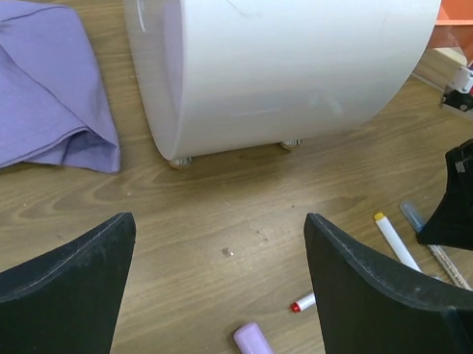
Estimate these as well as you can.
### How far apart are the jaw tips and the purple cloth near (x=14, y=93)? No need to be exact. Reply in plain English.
Straight-line range from the fingertips to the purple cloth near (x=14, y=93): 28 cm.

